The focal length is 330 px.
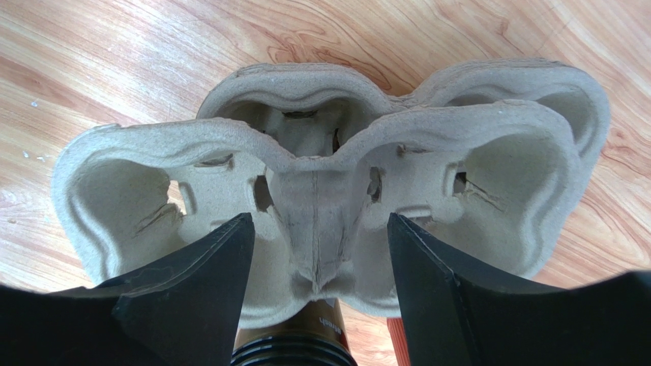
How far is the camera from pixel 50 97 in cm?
21.5

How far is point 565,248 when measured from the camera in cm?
28.4

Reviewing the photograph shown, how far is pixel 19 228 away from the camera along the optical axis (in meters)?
0.259

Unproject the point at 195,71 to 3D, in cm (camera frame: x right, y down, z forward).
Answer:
(-8.1, -7.1, 21.0)

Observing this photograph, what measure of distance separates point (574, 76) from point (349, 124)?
11.1 centimetres

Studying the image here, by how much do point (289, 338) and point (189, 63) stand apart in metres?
0.178

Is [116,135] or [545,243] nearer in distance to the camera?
[116,135]

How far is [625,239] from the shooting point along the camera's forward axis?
11.07 inches

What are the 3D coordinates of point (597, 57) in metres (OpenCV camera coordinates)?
(0.181, -0.081, 0.212)

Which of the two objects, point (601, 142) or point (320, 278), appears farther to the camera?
point (601, 142)

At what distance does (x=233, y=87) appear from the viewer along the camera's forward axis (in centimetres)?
15.2

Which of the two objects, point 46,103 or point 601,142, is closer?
point 601,142

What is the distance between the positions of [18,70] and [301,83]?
0.194 meters

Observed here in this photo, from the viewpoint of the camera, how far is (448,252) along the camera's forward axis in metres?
0.095

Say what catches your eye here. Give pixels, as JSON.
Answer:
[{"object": "cardboard tray", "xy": [115, 176]}]

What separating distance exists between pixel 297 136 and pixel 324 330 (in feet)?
0.397

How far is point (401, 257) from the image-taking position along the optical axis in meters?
0.123

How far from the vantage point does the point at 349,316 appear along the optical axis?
31.4 centimetres
